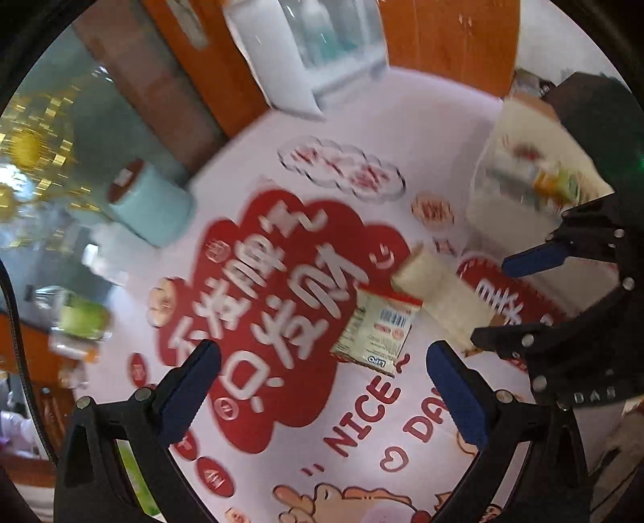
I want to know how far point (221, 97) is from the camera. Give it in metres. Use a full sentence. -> In this image, the depth of point (221, 97) is roughly 0.380 m.
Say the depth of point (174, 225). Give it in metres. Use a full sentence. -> From the lens, point (174, 225) is about 0.355 m away.
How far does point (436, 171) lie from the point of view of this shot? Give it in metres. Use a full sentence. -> Point (436, 171) lies at roughly 0.302 m from the camera.
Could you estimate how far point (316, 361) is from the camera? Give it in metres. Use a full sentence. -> Measured from the camera, point (316, 361) is 0.247 m away.
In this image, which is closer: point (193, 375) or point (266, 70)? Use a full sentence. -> Of point (193, 375) and point (266, 70), the camera is closer to point (193, 375).
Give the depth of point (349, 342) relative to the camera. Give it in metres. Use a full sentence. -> In camera coordinates, point (349, 342) has a depth of 0.230 m.
